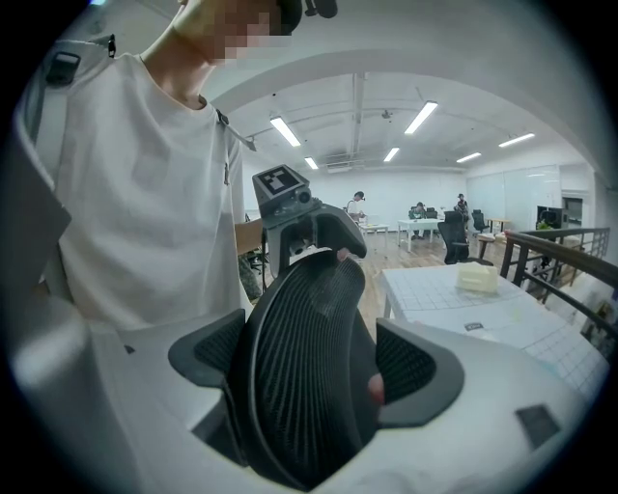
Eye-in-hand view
Say the depth of the spot at pixel 432,190. In feet, please.

15.5

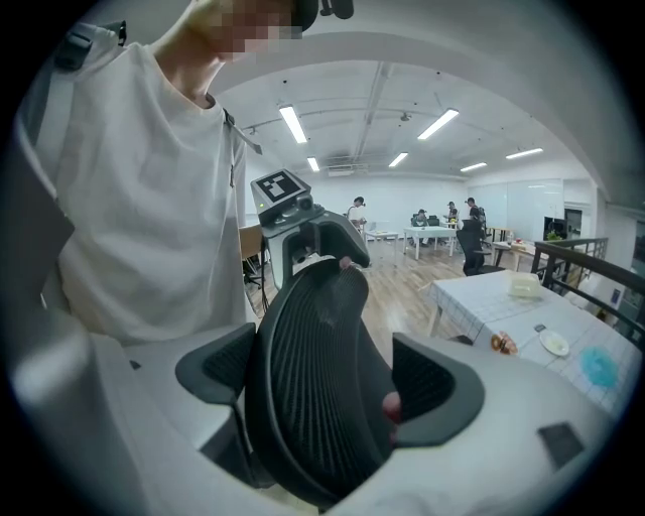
Say the depth of the spot at pixel 273,192. In feet, please.

0.7

